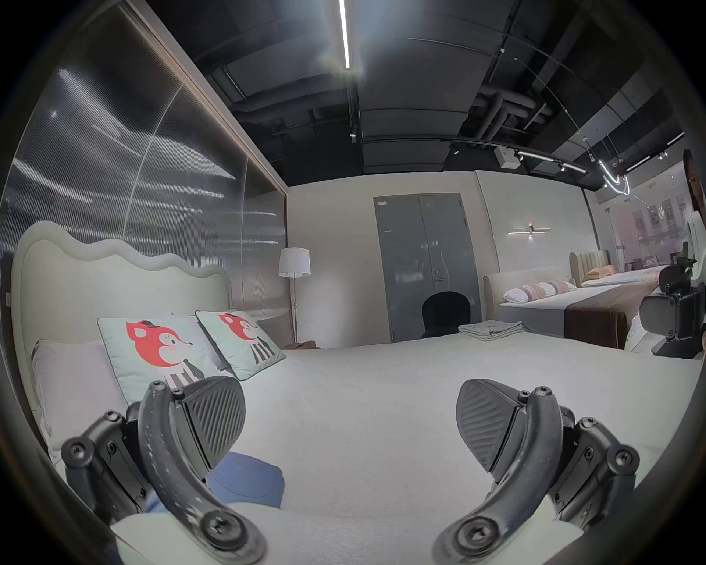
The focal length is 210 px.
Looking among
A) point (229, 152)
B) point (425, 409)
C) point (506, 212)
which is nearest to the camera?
point (425, 409)

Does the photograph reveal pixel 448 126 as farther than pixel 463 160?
No

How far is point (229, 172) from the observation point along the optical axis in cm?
159.9

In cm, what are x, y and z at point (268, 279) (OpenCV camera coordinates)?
(-100.8, -3.4, 236.2)

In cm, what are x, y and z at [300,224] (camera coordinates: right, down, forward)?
(-82.0, -89.1, 308.9)

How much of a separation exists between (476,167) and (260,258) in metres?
3.819

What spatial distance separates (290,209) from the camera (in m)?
3.136

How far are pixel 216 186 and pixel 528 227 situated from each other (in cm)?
449.0

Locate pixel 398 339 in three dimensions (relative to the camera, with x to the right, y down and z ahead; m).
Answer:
(0.640, 0.817, 2.856)

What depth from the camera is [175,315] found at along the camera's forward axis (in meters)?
0.834

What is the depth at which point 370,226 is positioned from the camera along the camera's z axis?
299.8 cm

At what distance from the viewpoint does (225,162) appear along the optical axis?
152.4 cm

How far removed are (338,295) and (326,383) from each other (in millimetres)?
2233

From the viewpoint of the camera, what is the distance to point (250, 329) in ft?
3.358

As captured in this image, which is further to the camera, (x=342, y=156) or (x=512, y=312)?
(x=342, y=156)

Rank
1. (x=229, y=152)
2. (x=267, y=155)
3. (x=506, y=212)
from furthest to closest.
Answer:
(x=267, y=155) → (x=506, y=212) → (x=229, y=152)

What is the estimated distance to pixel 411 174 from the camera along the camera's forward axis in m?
3.027

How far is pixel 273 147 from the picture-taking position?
3.174 metres

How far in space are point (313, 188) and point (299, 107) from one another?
4.309 feet

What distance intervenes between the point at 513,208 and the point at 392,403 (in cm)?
392.9

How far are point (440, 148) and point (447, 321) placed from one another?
7.830 ft

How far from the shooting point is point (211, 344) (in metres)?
0.826

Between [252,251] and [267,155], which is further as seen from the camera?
[267,155]
